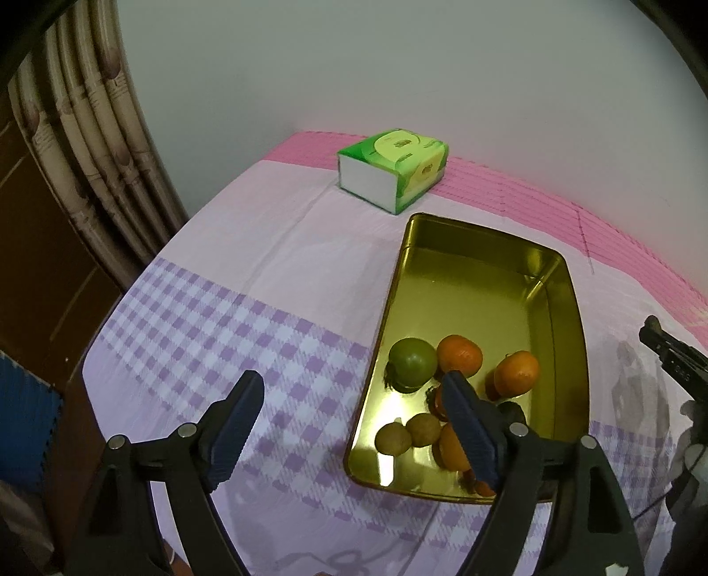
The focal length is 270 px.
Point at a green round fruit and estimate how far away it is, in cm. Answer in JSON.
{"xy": [411, 367], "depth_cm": 18.7}
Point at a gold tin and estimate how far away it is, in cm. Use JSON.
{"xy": [498, 289], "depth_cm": 25.7}
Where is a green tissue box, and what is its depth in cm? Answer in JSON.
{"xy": [389, 169], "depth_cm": 28.2}
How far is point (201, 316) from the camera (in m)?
0.250
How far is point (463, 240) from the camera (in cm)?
26.2
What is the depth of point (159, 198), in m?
0.811
